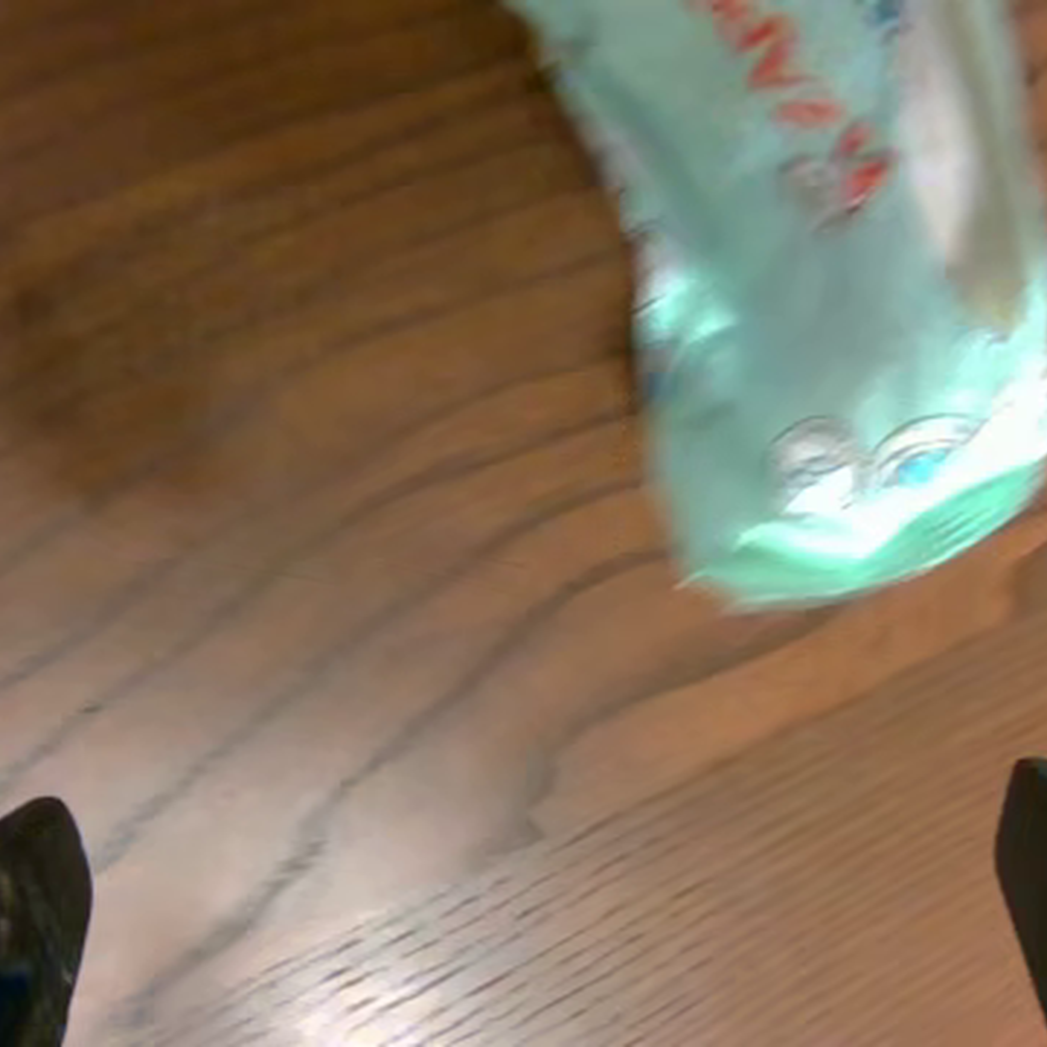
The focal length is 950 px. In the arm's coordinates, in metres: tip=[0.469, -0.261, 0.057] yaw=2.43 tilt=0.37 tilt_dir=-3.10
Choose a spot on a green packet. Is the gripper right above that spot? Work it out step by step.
Green packet: at (885, 251)
Spot straight below the gripper: (415, 670)
Error right in the image ≈ 0.059 m
Error up in the image ≈ 0.064 m
Image right, in the arm's axes = (cos(yaw), sin(yaw)) = (cos(2.43), sin(2.43)) = (-0.757, 0.653)
Image up, in the arm's axes = (-sin(yaw), cos(yaw)) = (-0.653, -0.757)
Move = error right * image right + error up * image up = 0.059 * (-0.757, 0.653) + 0.064 * (-0.653, -0.757) = (-0.086, -0.010) m
Target = tip + move = (0.469, -0.261) + (-0.086, -0.010) = (0.383, -0.271) m
Distance to move = sqrt((-0.086)^2 + (-0.010)^2) = 0.087 m
Lined up (within 0.02 m)? 0.087 >= 0.02, so no
